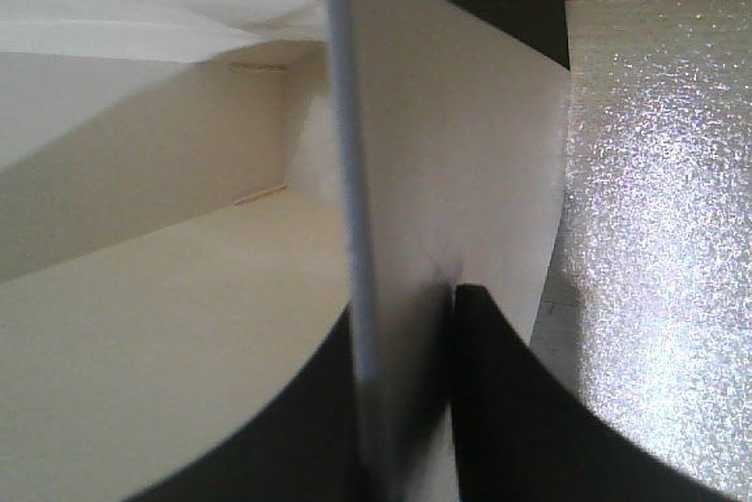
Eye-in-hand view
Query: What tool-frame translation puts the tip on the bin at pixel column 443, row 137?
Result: Right 0.4 centimeters; up 3.5 centimeters; forward 0.8 centimeters.
